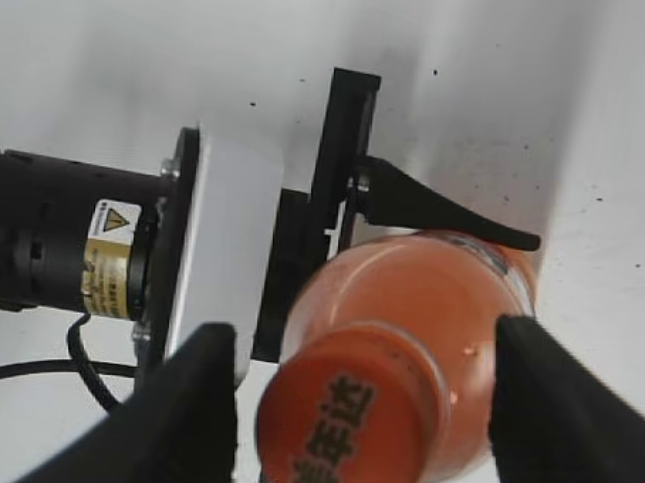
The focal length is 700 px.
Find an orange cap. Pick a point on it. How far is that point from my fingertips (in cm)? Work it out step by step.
Where the fingertips would meet: pixel (365, 370), depth ≈ 12.1 cm
Orange cap: pixel (348, 412), depth ≈ 10.9 cm
Forward = object depth − fingertip depth = 10.9 − 12.1 = -1.2 cm
Right of the fingertips ≈ -0.3 cm
Down from the fingertips ≈ 0.4 cm
Total distance = √(forward² + right² + down²) = √((-1.2)² + (-0.3)² + 0.4²) = 1.3 cm
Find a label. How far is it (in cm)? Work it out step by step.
Pixel: (115, 220)
Edge pixels: (102, 314), (116, 203)
Size in the image = √((116 − 102)² + (314 − 203)²) = 112 px
Physical size ≈ 4.1 cm
Distance = focal length × physical size / size in the image = 700 × 4.1 / 112 = 25.6 cm
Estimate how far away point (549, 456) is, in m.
0.09
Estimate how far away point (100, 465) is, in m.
0.08
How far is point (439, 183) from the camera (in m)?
0.35
